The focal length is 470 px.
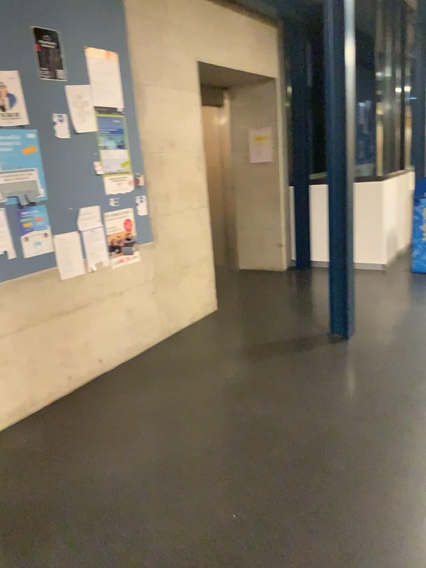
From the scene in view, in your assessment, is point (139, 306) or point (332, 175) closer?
point (332, 175)

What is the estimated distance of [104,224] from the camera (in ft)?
11.0

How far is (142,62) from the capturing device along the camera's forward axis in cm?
353

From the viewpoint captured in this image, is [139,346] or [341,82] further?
[139,346]

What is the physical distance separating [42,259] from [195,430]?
1.39 metres

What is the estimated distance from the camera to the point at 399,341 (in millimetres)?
3617

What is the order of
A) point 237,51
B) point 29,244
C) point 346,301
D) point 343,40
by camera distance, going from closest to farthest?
point 29,244 → point 343,40 → point 346,301 → point 237,51

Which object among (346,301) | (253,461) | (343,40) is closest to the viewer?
(253,461)

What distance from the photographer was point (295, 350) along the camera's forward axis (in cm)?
361

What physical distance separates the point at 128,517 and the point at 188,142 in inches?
120

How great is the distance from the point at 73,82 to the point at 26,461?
90.2 inches

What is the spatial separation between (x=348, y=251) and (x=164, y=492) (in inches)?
86.9

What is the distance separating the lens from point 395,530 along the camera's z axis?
1.83 meters

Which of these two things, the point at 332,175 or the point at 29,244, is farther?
the point at 332,175

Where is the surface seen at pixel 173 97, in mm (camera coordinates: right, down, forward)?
(-320, -1478, 3877)

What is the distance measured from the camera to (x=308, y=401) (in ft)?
9.32

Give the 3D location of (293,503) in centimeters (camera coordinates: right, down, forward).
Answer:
(35, 97, 203)

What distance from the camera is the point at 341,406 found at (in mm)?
2766

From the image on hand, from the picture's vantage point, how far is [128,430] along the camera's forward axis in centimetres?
268

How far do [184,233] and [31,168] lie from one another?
1.61 m

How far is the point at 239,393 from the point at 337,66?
2.36 m

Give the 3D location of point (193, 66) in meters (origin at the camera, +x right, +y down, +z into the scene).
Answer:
(-0.16, -1.82, 4.07)

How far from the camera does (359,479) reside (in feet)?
7.02
